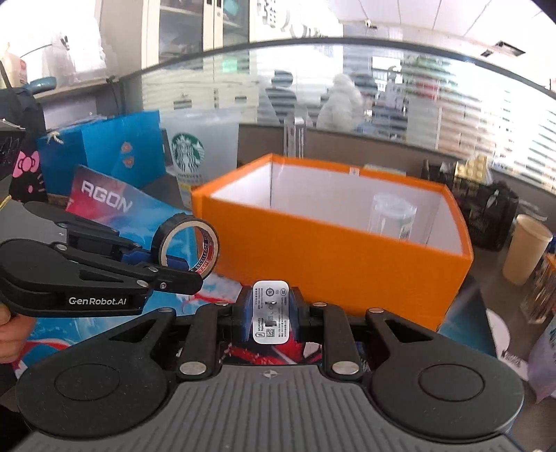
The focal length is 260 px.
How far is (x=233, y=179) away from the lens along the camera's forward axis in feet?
1.131

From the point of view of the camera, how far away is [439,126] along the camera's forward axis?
409 mm

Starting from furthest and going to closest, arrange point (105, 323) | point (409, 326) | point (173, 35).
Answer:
point (173, 35) > point (105, 323) > point (409, 326)

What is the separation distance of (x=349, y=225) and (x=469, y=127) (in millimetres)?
340

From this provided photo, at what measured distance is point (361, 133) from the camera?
505 millimetres

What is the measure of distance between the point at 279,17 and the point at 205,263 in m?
2.872

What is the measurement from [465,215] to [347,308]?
32.4 centimetres

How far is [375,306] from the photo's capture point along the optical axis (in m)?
0.221

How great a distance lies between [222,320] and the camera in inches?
3.55

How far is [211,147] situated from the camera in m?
0.421

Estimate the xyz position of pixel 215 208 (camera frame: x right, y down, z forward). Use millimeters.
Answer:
(-54, -24, 266)

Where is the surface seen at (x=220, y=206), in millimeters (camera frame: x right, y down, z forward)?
(-47, -25, 260)

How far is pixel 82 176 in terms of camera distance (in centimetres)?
43.3

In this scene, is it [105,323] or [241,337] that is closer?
[241,337]

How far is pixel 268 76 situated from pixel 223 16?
91.7 centimetres

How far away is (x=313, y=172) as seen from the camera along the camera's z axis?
400 mm

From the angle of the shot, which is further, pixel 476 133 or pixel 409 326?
pixel 476 133

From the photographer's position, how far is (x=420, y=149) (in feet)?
1.465

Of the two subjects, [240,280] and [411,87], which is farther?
[411,87]

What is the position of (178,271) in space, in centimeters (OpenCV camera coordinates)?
(-6.3, 2.8, 17.4)

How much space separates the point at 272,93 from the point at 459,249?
535 millimetres

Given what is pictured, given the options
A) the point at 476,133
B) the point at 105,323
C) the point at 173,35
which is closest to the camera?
the point at 105,323

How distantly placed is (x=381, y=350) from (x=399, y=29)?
17.531 feet
